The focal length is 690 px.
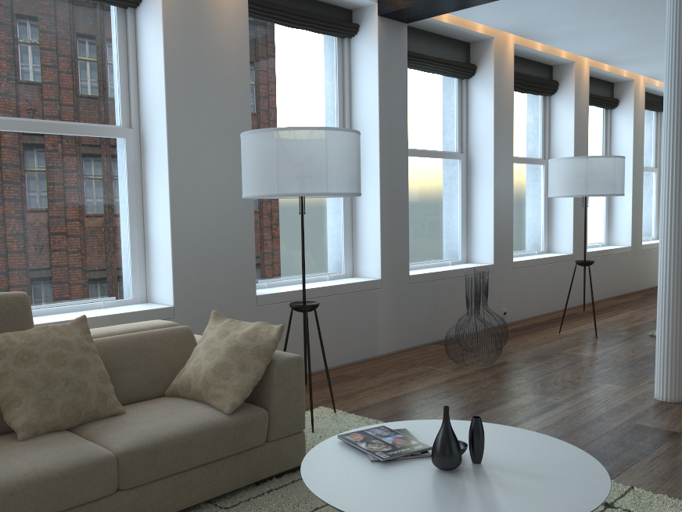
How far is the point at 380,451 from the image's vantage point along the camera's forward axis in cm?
245

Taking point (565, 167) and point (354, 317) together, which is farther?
point (565, 167)

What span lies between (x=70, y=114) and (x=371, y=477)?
319 cm

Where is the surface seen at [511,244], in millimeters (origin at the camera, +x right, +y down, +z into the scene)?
(1855, -122, 7584)

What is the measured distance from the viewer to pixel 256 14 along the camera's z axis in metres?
5.26

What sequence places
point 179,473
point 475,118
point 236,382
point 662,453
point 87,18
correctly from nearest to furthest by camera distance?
point 179,473
point 236,382
point 662,453
point 87,18
point 475,118

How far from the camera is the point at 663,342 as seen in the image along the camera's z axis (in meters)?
4.53

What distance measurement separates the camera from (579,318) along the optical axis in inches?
311

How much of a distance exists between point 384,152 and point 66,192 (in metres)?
2.72

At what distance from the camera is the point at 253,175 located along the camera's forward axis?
3828mm

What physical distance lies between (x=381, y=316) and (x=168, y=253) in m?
2.19

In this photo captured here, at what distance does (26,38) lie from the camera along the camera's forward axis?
4.13 m

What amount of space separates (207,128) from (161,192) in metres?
0.54

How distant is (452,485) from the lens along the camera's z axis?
2.19m

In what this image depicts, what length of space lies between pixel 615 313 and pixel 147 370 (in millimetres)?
6411

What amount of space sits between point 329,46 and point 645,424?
386cm

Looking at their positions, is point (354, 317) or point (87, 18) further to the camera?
point (354, 317)

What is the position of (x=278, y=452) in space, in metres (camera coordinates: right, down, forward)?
(-0.30, 0.92, 3.23)

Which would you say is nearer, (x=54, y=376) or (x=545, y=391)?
(x=54, y=376)

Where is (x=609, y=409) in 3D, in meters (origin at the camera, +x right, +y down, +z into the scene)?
(1.69, 0.96, 4.39)

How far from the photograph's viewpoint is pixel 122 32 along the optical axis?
4573 mm

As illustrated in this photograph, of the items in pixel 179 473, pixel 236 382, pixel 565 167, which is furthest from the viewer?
pixel 565 167

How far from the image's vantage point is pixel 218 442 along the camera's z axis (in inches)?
117
